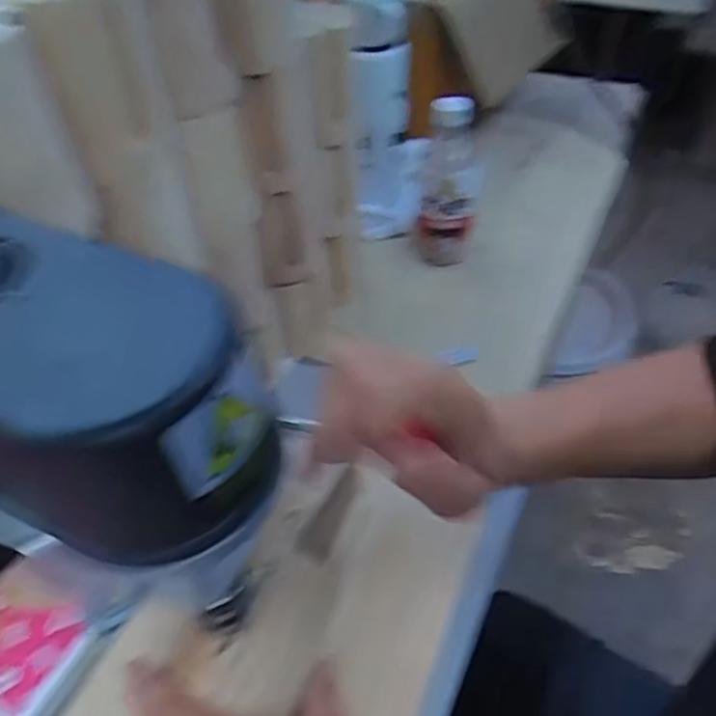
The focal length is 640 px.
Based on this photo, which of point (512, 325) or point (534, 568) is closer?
point (512, 325)

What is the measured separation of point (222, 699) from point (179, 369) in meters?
0.24

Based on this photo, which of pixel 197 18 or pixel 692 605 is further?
pixel 692 605

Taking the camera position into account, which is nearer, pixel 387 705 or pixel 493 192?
pixel 387 705

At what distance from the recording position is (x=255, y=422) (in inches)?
8.08

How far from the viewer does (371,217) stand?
2.680 feet

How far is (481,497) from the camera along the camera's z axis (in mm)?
306

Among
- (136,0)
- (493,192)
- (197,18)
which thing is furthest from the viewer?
(493,192)

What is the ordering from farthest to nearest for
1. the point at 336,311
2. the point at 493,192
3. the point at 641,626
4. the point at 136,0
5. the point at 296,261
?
the point at 641,626 → the point at 493,192 → the point at 336,311 → the point at 296,261 → the point at 136,0

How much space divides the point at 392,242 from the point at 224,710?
574mm

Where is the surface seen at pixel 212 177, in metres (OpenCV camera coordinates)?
(-0.110, -0.138, 0.483)

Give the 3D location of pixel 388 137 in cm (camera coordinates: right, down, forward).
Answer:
(3.8, -27.5, 79.4)

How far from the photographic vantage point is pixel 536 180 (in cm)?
84.1

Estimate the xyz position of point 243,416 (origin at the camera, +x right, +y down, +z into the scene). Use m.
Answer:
(-0.036, 0.018, 0.199)

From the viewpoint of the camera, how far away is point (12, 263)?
220 millimetres

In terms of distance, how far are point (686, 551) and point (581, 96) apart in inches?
34.00

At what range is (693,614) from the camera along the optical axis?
3.830 feet

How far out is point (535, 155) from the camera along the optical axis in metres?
0.86

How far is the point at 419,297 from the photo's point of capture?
0.73m

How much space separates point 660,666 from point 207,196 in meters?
1.11

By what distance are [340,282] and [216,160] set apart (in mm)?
231

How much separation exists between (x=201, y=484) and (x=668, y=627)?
122.6 cm

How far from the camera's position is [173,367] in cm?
18.4
